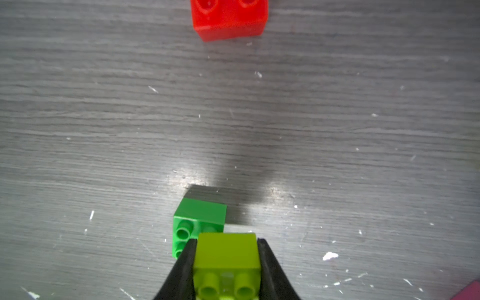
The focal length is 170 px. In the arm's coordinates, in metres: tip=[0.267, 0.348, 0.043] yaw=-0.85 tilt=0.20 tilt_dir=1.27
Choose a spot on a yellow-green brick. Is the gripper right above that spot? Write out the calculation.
Yellow-green brick: pixel (225, 257)
Spot straight below the gripper: (233, 247)
Offset right in the picture ~ -0.002 m
Offset up in the picture ~ 0.010 m (measured parallel to the ground, though from here the point appears below the landing spot)
Picture right, in the arm's axes = (cos(yaw), sin(yaw)) = (cos(-0.85), sin(-0.85)) = (0.660, -0.751)
Picture up, in the arm's axes = (-sin(yaw), cos(yaw)) = (0.751, 0.660)
Move = offset right * picture right + offset up * picture up = -0.002 * (0.660, -0.751) + 0.010 * (0.751, 0.660) = (0.006, 0.008) m
New position = tip + move = (0.267, 0.348) + (0.006, 0.008) = (0.273, 0.356) m
Length of the move = sqrt(0.006**2 + 0.008**2) = 0.010 m
Lined up (within 0.02 m)? 0.010 < 0.02, so yes
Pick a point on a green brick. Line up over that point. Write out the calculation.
Green brick: pixel (199, 221)
Spot straight below the gripper: (233, 247)
Offset right in the picture ~ -0.021 m
Offset up in the picture ~ 0.009 m
Picture right, in the arm's axes = (cos(yaw), sin(yaw)) = (cos(-0.85), sin(-0.85)) = (0.660, -0.751)
Picture up, in the arm's axes = (-sin(yaw), cos(yaw)) = (0.751, 0.660)
Move = offset right * picture right + offset up * picture up = -0.021 * (0.660, -0.751) + 0.009 * (0.751, 0.660) = (-0.007, 0.022) m
New position = tip + move = (0.267, 0.348) + (-0.007, 0.022) = (0.260, 0.370) m
Length of the move = sqrt((-0.007)**2 + 0.022**2) = 0.023 m
Lined up already (within 0.02 m)? 0.023 >= 0.02, so no
